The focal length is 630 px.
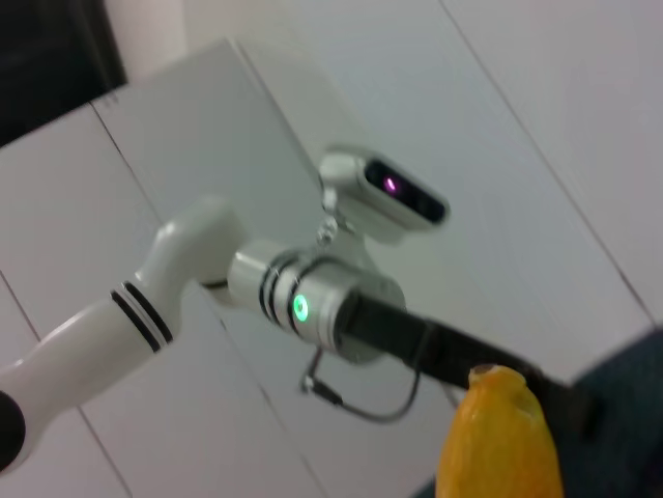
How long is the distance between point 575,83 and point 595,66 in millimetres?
32

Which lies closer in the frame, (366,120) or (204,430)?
(366,120)

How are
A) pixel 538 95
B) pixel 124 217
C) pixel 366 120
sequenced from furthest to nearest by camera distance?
pixel 124 217 → pixel 366 120 → pixel 538 95

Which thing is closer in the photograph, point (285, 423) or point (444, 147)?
point (444, 147)

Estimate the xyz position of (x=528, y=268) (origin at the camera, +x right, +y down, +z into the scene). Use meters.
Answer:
(0.251, 0.022, 0.832)

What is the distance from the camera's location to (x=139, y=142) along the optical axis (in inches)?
56.65

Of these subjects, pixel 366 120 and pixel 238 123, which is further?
pixel 238 123

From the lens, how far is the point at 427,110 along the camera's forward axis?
0.857 m

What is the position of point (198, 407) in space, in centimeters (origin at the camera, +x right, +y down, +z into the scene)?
(-32.1, 35.6, 144.1)

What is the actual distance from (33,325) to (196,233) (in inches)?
44.34

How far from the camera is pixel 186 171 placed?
1444 millimetres

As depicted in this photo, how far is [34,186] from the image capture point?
4.643ft

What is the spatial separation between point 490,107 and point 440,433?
945 mm

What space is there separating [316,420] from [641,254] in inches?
38.54

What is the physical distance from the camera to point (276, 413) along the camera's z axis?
1.450 meters

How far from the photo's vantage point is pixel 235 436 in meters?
1.441

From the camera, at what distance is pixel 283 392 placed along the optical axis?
1457 mm

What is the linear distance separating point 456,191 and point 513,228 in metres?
0.113

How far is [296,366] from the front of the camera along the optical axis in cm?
146.5

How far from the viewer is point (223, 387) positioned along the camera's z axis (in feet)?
4.755

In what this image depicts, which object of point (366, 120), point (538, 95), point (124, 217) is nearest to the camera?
point (538, 95)

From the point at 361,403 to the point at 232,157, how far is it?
2.119ft

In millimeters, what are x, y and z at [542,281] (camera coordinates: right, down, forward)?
(265, 39, 819)
